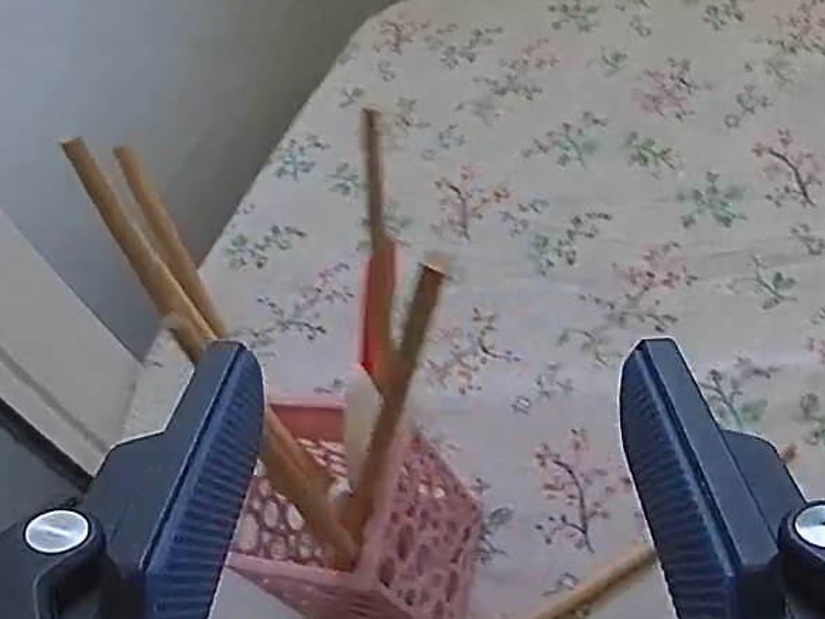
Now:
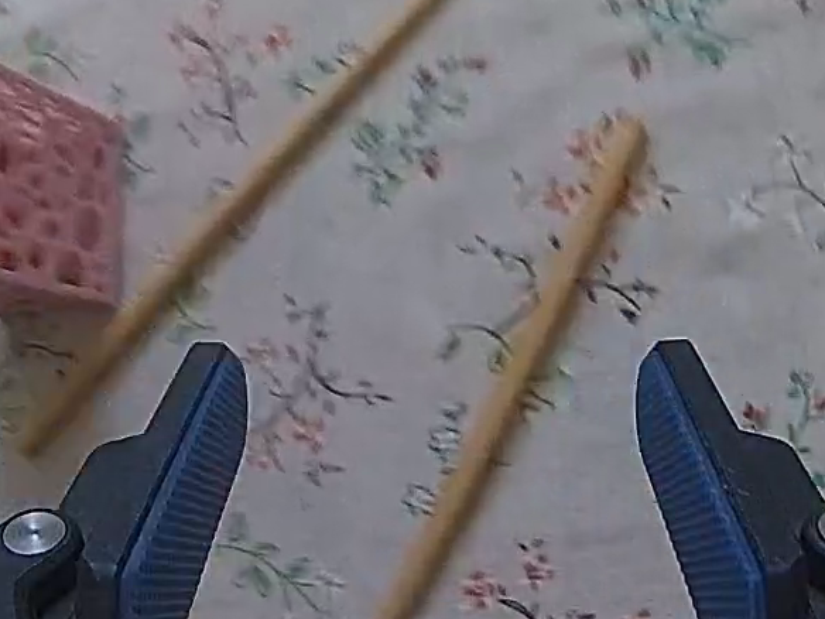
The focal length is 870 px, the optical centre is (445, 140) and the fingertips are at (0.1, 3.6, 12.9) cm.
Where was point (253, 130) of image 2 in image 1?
[602, 544]
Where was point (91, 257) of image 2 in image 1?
[448, 606]
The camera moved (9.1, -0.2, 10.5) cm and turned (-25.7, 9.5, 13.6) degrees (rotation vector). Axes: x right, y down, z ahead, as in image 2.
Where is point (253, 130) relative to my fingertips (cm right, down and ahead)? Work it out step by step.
Match in image 1: (602, 544)
Lens distortion: too large to triangulate
Depth: about 28.8 cm
Right of the camera = (x - centre x) * depth / focal length = (253 - 445) * 28.8 / 870 = -6.4 cm
Down from the camera = (y - centre y) * depth / focal length = (130 - 140) * 28.8 / 870 = -0.3 cm
Offset = (right, down, depth) - fingertips = (-6.4, -0.3, 28.8) - (0.1, 3.6, 12.9) = (-6.5, -3.9, 15.9) cm
Is that point where the fingertips would close? no
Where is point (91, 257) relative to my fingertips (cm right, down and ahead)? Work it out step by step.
Match in image 1: (448, 606)
Lens distortion: too large to triangulate
Depth: about 27.9 cm
Right of the camera: about -12.2 cm
Down from the camera: about 4.0 cm
Offset = (right, down, depth) - fingertips = (-12.2, 4.0, 27.9) - (0.1, 3.6, 12.9) = (-12.3, 0.4, 15.0) cm
Is that point where the fingertips would close? no
